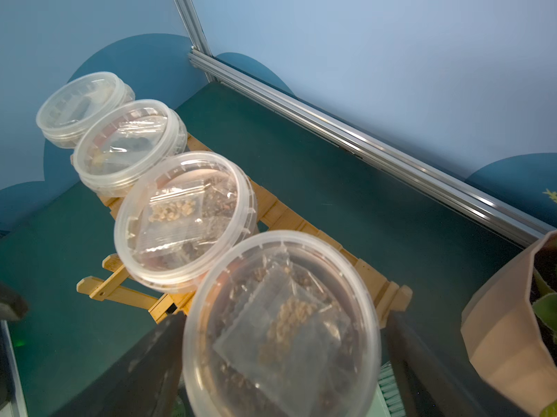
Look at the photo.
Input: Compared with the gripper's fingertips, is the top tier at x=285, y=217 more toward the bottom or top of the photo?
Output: top
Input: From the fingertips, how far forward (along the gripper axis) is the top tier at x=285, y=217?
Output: about 9.4 centimetres
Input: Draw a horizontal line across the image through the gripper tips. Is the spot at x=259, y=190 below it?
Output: no
